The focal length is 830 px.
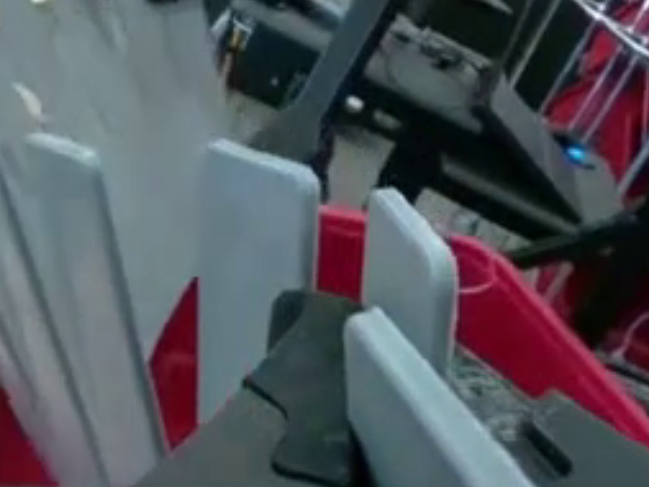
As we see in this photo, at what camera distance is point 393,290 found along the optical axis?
97 mm

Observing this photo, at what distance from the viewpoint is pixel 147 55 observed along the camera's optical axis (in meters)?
0.41

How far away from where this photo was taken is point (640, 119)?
97.84 inches

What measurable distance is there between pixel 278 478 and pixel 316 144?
30.71 inches

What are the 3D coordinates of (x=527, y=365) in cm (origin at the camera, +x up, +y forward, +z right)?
(-8.5, 60.1, 14.2)

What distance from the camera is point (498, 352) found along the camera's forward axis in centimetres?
62.1

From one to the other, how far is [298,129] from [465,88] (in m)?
0.75

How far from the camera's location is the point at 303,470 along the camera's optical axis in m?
0.06

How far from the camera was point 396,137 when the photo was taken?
4.604 feet

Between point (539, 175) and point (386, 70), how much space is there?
1.028ft

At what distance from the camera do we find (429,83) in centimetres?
142.4

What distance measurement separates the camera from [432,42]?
1708 mm

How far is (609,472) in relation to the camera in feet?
0.21

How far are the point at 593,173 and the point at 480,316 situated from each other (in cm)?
117.0

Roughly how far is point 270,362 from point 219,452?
0.02m

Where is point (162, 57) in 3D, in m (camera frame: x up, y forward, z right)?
(0.098, 0.428, -0.085)

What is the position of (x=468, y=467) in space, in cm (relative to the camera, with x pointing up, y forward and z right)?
(-1.5, 6.0, 1.0)
